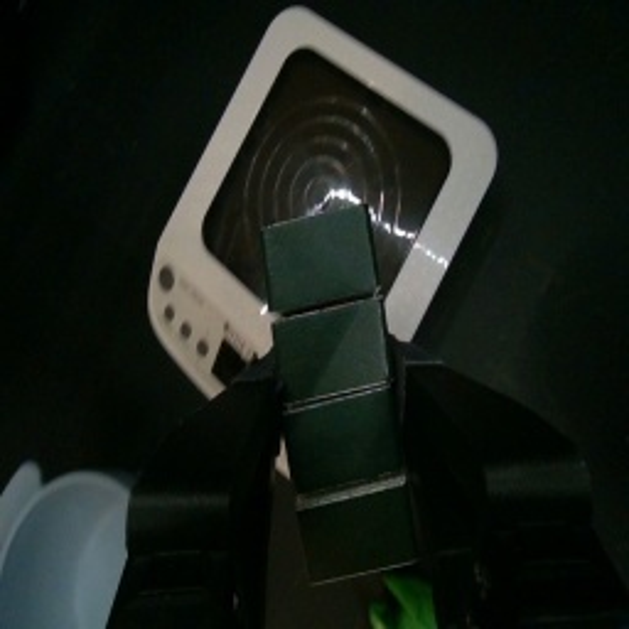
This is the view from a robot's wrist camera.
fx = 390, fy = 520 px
Find the distance between the spot at pixel (357,531) and the camera. Give it in millimetres. Reply in plain English.
The spot at pixel (357,531) sits 105 mm from the camera.
Estimate depth: the spot at pixel (178,264). Give it in millimetres. Reply in plain English.
By my estimate, the spot at pixel (178,264) is 243 mm from the camera.
What's the distance to the spot at pixel (583,369) from the camera position in millimetres? Reply in plain English.
Along the camera's viewing axis, the spot at pixel (583,369) is 203 mm out.
Are the camera and the spot at pixel (566,160) more than 500 mm apart?
no
Say the depth of the spot at pixel (529,67). Give it in millimetres. Reply in plain English.
The spot at pixel (529,67) sits 231 mm from the camera.
What distance separates the spot at pixel (35,588) from the camera in millimetres? Reply in plain English.
From the viewpoint of this photo, the spot at pixel (35,588) is 241 mm away.
